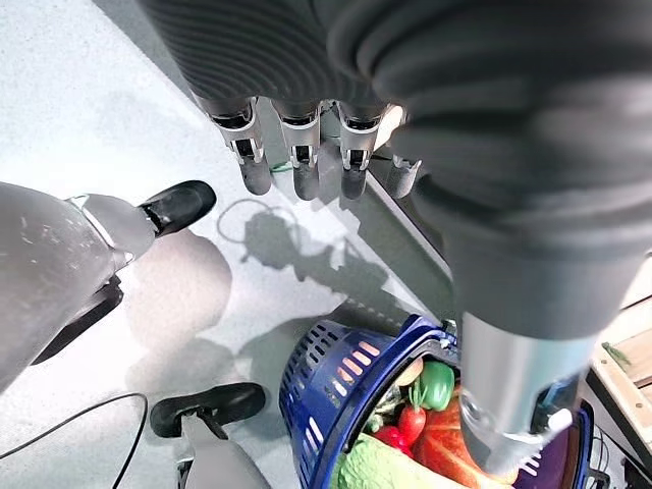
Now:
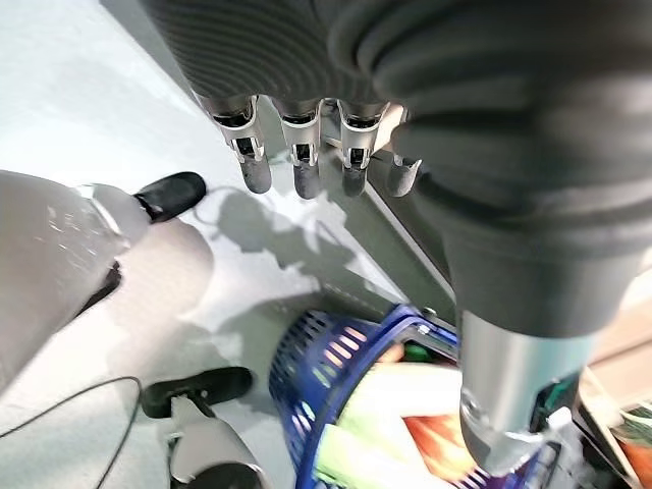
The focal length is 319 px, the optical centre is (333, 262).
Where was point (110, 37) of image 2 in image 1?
[119, 48]
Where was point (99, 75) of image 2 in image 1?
[108, 87]
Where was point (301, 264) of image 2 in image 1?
[315, 274]
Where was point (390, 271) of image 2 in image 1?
[409, 280]
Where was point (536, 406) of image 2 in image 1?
on the gripper
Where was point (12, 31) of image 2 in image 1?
[22, 45]
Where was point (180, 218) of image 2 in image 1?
[191, 229]
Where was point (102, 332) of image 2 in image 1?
[111, 347]
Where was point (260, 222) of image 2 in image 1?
[271, 231]
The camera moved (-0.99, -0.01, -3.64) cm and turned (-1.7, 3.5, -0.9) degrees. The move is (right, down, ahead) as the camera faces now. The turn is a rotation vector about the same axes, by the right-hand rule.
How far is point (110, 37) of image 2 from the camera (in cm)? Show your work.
Same point in image 1: (119, 48)
Lens distortion: small
With the camera's turn undone = (119, 48) rotated by (1.7, -3.5, 0.9) degrees = (88, 20)
Parallax in x = 88 − 110 = -22 px
Pixels from centre = 88 − 333 = -245 px
Depth = (focal length × move right − pixels from centre × move ahead) ÷ parallax = (319 × (-0.99) − (-245) × (-3.64)) ÷ (-22) = (-315.81 − 891.8) ÷ (-22) = -1207.61 ÷ (-22) = 54.9 cm
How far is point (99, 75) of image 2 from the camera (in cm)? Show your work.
Same point in image 1: (108, 87)
Lens distortion: small
With the camera's turn undone = (108, 87) rotated by (1.7, -3.5, 0.9) degrees = (76, 62)
Parallax in x = 76 − 99 = -23 px
Pixels from centre = 76 − 333 = -257 px
Depth = (focal length × move right − pixels from centre × move ahead) ÷ parallax = (319 × (-0.99) − (-257) × (-3.64)) ÷ (-23) = (-315.81 − 935.48) ÷ (-23) = -1251.29 ÷ (-23) = 54.4 cm
